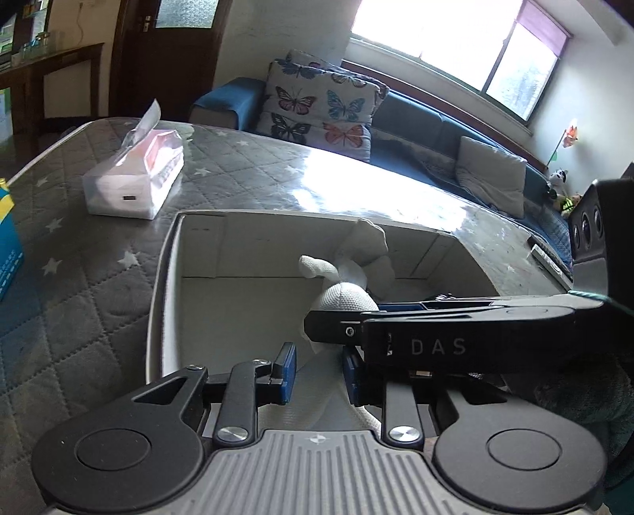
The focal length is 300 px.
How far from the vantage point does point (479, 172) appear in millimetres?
1636

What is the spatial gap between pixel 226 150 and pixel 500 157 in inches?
73.28

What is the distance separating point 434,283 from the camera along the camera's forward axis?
321 millimetres

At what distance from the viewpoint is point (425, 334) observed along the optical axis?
84 millimetres

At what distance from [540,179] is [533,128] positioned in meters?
0.881

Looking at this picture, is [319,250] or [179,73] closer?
[319,250]

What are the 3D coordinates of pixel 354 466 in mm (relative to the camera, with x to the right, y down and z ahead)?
(7, 38, 50)

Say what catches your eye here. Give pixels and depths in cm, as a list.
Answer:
- soft tissue pack (135,178): 23.0 cm
- box (167,277): 14.6 cm
- toy (348,293): 17.8 cm

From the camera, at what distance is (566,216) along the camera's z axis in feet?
5.250

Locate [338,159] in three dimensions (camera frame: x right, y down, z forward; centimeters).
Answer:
(3.6, -21.5, 51.0)

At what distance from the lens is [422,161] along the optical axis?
5.494ft

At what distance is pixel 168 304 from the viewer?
14.3 centimetres

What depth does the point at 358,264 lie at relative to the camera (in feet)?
0.827

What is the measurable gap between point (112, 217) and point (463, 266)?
14.79 inches

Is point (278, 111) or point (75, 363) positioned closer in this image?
point (75, 363)

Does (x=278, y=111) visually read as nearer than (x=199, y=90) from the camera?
Yes

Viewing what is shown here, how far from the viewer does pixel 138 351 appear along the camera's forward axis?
0.176 meters

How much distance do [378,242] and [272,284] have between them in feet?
0.323
